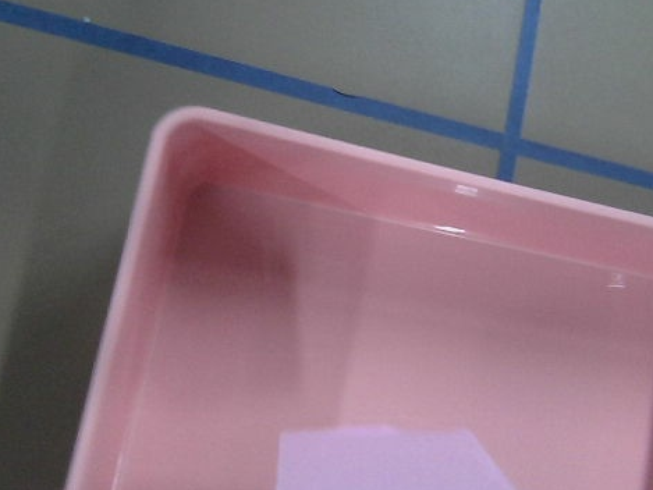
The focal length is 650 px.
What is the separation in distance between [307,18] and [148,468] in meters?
0.233

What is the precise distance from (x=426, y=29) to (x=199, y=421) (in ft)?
0.761

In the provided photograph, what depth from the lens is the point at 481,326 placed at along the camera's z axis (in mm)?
339

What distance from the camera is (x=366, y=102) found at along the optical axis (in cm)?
33.6

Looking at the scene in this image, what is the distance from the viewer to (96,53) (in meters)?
0.313

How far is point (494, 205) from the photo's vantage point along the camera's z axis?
261mm

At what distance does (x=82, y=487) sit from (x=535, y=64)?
0.301m

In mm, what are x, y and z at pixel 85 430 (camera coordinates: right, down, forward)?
(-76, 59, 211)

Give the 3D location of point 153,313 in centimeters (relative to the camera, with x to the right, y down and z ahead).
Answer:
(-7.9, 3.2, 30.4)

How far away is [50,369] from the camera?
0.305 m

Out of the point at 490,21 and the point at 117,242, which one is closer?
the point at 117,242

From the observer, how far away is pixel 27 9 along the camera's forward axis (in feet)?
1.012

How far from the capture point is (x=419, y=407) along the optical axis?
331 millimetres

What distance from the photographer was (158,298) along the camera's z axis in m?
0.307

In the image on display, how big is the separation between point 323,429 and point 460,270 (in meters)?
0.107

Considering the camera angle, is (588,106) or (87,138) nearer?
(87,138)

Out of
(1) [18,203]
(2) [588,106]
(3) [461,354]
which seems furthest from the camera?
(2) [588,106]

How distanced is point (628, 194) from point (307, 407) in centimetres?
21.9

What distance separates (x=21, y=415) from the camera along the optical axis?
0.302 metres

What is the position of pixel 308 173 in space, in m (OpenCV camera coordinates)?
(-0.007, -0.030, 0.267)

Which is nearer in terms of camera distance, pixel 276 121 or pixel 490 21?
pixel 276 121

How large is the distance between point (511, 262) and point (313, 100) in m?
0.136

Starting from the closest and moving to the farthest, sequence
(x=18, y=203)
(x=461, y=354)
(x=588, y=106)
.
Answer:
(x=18, y=203) < (x=461, y=354) < (x=588, y=106)
